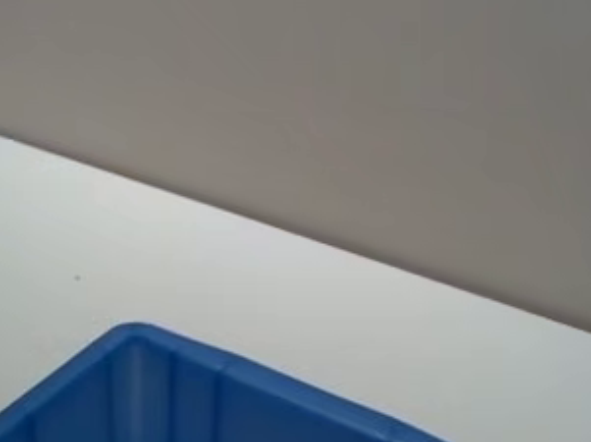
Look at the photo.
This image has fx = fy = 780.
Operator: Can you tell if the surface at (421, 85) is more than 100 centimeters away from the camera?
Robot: no
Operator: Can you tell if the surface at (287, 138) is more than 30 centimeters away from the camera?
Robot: yes
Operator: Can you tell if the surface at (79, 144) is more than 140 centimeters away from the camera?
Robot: no
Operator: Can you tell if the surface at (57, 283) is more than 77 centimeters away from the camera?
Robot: no
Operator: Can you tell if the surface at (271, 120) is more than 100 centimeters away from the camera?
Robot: no
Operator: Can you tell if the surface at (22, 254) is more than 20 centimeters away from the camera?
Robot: yes
